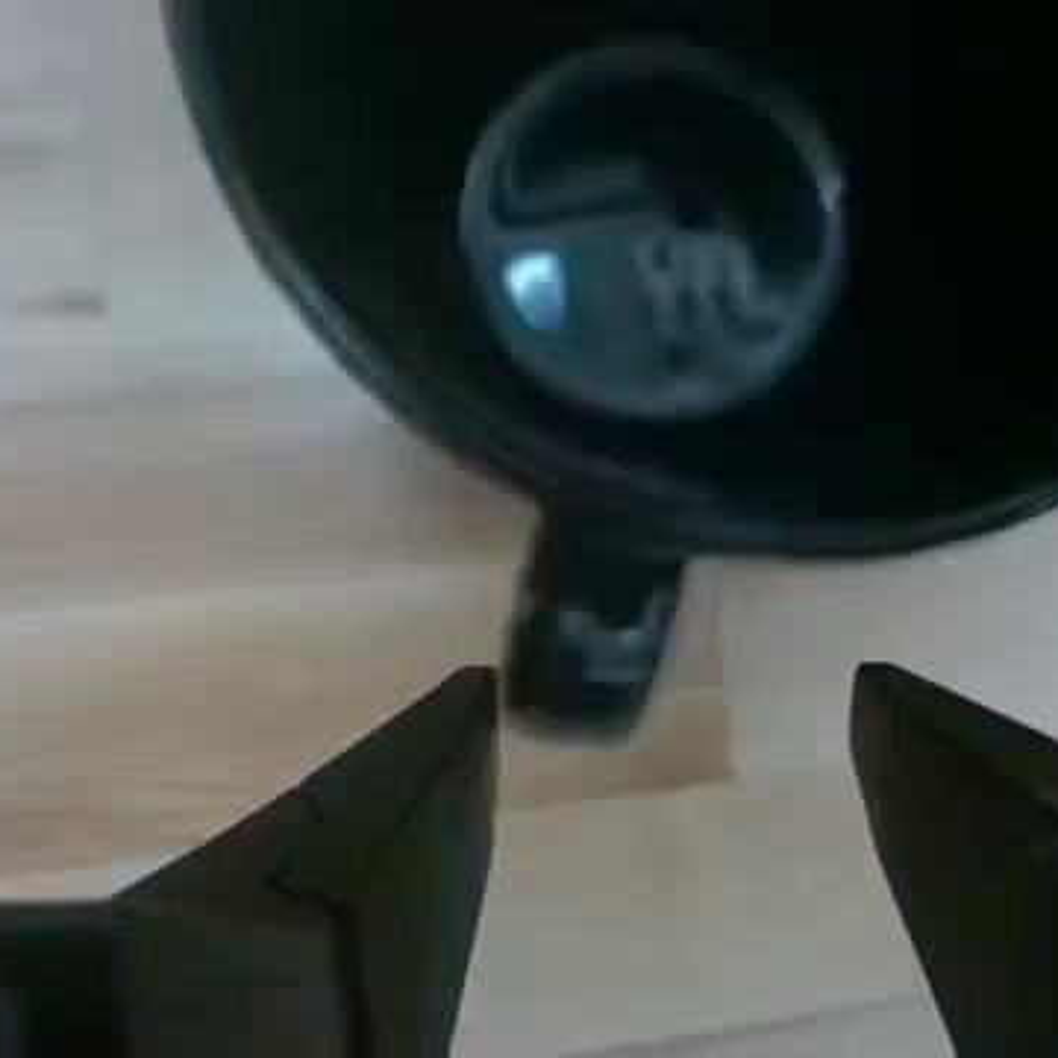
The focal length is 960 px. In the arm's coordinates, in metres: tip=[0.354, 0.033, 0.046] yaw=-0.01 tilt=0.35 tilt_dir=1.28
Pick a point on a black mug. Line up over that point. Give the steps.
Black mug: pixel (924, 221)
Where the gripper would land: (671, 692)
Offset right in the picture ≈ 0.046 m
Offset up in the picture ≈ 0.067 m
Picture right, in the arm's axes = (cos(yaw), sin(yaw)) = (cos(-0.01), sin(-0.01)) = (1.000, -0.010)
Picture up, in the arm's axes = (-sin(yaw), cos(yaw)) = (0.010, 1.000)
Move = offset right × picture right + offset up × picture up = 0.046 × (1.000, -0.010) + 0.067 × (0.010, 1.000) = (0.047, 0.067) m
Target = tip + move = (0.354, 0.033) + (0.047, 0.067) = (0.401, 0.100) m
Length of the move = √(0.047² + 0.067²) = 0.082 m
Lined up before moving (within 0.02 m)? 0.082 ≥ 0.02, so no
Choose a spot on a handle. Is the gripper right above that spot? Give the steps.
Handle: pixel (598, 589)
Where the gripper would land: (671, 692)
Offset right in the picture ≈ -0.009 m
Offset up in the picture ≈ 0.013 m
Picture right, in the arm's axes = (cos(yaw), sin(yaw)) = (cos(-0.01), sin(-0.01)) = (1.000, -0.010)
Picture up, in the arm's axes = (-sin(yaw), cos(yaw)) = (0.010, 1.000)
Move = offset right × picture right + offset up × picture up = -0.009 × (1.000, -0.010) + 0.013 × (0.010, 1.000) = (-0.009, 0.013) m
Target = tip + move = (0.354, 0.033) + (-0.009, 0.013) = (0.345, 0.046) m
Length of the move = √((-0.009)² + 0.013²) = 0.016 m
Lined up (within 0.02 m)? 0.016 < 0.02, so yes
